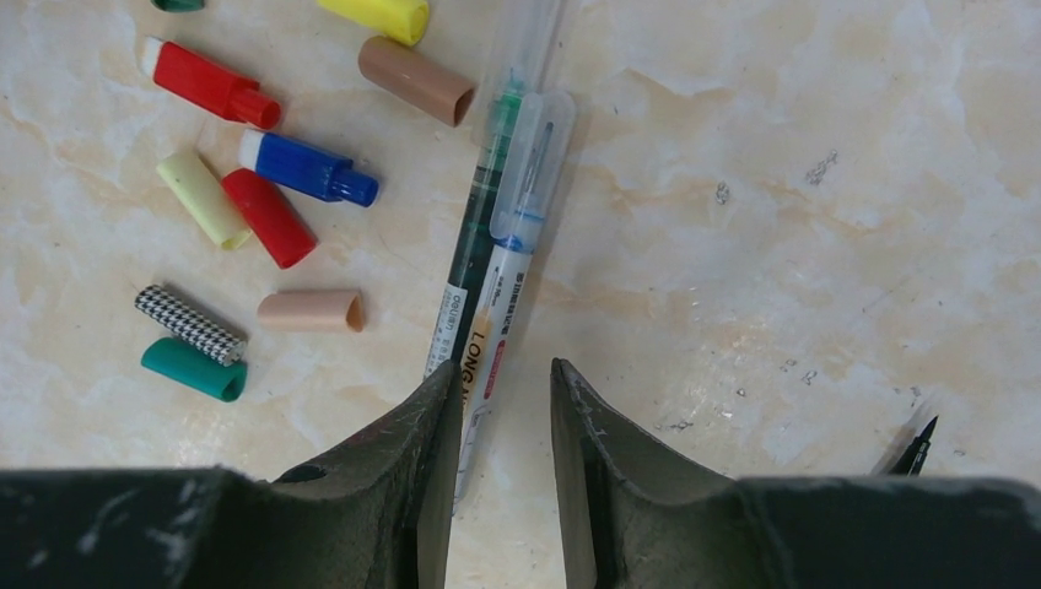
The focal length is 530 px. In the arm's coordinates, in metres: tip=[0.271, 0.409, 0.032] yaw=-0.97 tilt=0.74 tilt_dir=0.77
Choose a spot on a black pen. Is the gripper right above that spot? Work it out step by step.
Black pen: at (912, 459)
Spot straight below the gripper: (514, 359)
Gap right in the image ≈ 0.113 m
Gap up in the image ≈ -0.023 m
Image right, in the arm's axes = (cos(yaw), sin(yaw)) = (cos(-0.97), sin(-0.97)) = (0.565, -0.825)
Image up, in the arm's axes = (-sin(yaw), cos(yaw)) = (0.825, 0.565)
Move = gap right · image right + gap up · image up = 0.113 · (0.565, -0.825) + (-0.023) · (0.825, 0.565) = (0.045, -0.106) m
Goal = tip + move = (0.271, 0.409) + (0.045, -0.106) = (0.316, 0.303) m
Distance to move = √(0.045² + (-0.106)²) = 0.115 m
Lined up (within 0.02 m)? 0.115 ≥ 0.02, so no
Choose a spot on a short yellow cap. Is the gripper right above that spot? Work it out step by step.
Short yellow cap: at (406, 30)
Spot straight below the gripper: (514, 359)
Gap right in the image ≈ -0.027 m
Gap up in the image ≈ 0.092 m
Image right, in the arm's axes = (cos(yaw), sin(yaw)) = (cos(-0.97), sin(-0.97)) = (0.565, -0.825)
Image up, in the arm's axes = (-sin(yaw), cos(yaw)) = (0.825, 0.565)
Move = gap right · image right + gap up · image up = -0.027 · (0.565, -0.825) + 0.092 · (0.825, 0.565) = (0.061, 0.074) m
Goal = tip + move = (0.271, 0.409) + (0.061, 0.074) = (0.332, 0.483) m
Distance to move = √(0.061² + 0.074²) = 0.096 m
Lined up (within 0.02 m)? 0.096 ≥ 0.02, so no
